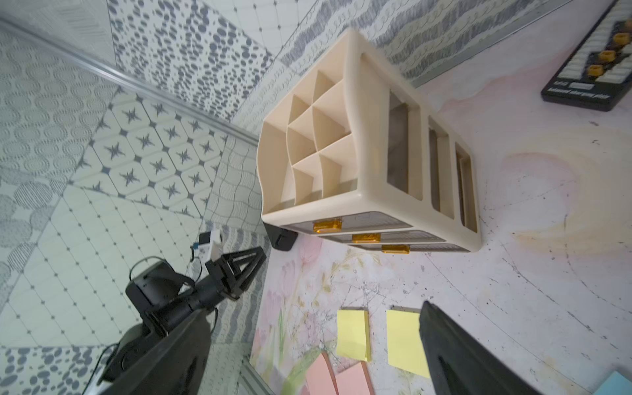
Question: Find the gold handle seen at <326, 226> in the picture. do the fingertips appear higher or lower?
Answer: lower

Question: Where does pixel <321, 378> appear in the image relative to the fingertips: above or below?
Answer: below

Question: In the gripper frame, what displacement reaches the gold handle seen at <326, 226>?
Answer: right: 1.4 centimetres, then down: 6.7 centimetres, then forward: 16.4 centimetres

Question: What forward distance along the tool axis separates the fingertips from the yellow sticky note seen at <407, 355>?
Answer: approx. 14.5 centimetres

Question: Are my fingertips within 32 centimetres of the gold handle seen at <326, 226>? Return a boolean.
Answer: true

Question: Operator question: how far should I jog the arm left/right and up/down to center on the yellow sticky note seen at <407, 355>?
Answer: right: 14.7 centimetres, then down: 28.1 centimetres

